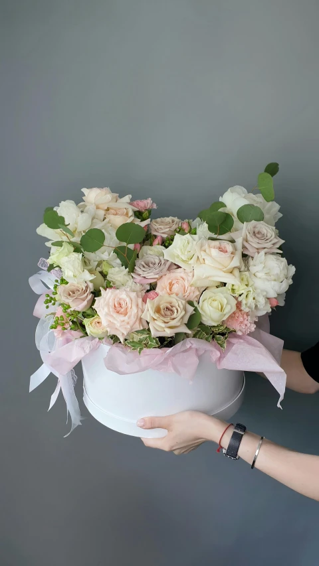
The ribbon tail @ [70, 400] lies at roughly 1.23 m from the camera.
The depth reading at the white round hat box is 1.12 m.
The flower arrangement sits 1.07 m from the camera.
